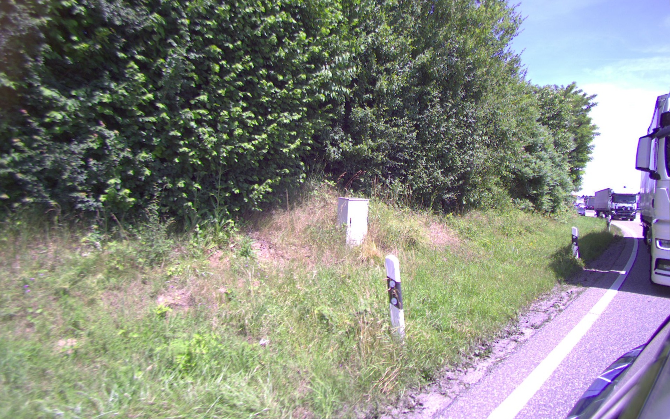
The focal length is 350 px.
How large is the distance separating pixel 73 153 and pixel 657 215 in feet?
30.2

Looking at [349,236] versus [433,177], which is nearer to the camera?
[349,236]

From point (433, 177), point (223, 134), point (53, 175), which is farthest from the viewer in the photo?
point (433, 177)

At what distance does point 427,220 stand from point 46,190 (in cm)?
824

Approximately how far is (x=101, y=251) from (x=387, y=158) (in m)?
7.25

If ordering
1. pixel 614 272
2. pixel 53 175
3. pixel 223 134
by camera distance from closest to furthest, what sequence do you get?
pixel 53 175 → pixel 223 134 → pixel 614 272

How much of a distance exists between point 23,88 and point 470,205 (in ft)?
42.1

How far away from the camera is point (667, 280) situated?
5995 mm

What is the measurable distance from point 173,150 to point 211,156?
1.76 ft

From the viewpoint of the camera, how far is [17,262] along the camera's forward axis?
379cm

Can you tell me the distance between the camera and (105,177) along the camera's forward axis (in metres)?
4.44

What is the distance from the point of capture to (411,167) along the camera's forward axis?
1047 centimetres

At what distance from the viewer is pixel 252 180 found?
702 centimetres

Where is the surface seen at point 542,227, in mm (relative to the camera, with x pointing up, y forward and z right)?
(-1021, 17120, 10478)

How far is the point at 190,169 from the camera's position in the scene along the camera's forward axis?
511cm

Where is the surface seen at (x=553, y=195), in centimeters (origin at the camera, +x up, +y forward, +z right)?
(63, 2129, 1372)

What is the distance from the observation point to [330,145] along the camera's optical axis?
8.23 meters

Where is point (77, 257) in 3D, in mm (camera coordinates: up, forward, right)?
(-573, 4003, -2925)

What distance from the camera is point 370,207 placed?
8760 millimetres

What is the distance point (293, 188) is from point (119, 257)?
4.39 metres

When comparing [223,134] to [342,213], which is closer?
[223,134]

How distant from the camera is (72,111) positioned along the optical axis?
13.7 ft

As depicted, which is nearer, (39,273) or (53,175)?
(39,273)
